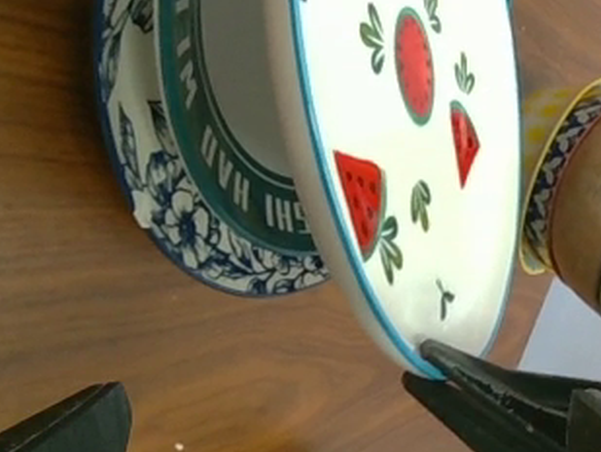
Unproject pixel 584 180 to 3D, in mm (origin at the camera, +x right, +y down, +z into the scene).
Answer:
(139, -23, 360)

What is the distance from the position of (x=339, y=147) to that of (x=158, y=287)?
0.370 ft

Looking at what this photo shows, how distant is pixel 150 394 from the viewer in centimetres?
30.8

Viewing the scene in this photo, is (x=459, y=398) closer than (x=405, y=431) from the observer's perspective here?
Yes

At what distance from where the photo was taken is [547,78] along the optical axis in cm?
49.5

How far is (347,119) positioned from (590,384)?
122 mm

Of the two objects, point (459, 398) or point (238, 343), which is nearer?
point (459, 398)

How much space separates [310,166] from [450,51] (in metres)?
0.130

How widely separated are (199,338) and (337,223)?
151 millimetres

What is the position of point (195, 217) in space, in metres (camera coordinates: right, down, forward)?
(-0.036, -0.003, 0.269)

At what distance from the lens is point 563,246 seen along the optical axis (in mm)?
373

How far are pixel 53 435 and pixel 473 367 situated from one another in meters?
0.140

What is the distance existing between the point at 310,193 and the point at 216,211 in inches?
2.82

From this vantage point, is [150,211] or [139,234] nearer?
[150,211]

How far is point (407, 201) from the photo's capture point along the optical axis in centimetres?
24.8

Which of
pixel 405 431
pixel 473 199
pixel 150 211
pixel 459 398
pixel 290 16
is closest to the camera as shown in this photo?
pixel 290 16

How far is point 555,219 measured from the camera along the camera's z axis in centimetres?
37.8

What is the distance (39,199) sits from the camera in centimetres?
23.9

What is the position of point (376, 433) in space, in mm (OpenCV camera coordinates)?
(50, 137, 493)

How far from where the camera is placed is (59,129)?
23.5 centimetres

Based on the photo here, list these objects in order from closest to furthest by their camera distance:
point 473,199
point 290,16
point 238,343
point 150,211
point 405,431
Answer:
point 290,16 < point 150,211 < point 473,199 < point 238,343 < point 405,431

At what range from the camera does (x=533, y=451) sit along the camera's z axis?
20.4cm

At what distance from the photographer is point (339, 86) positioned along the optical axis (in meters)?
0.204
